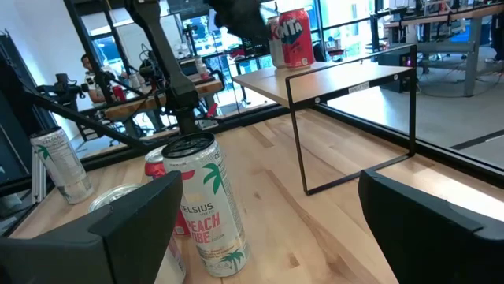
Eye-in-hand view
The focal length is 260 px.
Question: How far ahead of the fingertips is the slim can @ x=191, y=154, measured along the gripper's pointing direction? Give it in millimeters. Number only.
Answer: 115

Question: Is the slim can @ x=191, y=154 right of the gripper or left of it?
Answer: left

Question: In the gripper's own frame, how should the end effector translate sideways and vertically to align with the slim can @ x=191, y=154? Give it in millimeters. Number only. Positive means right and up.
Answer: [-63, -35]

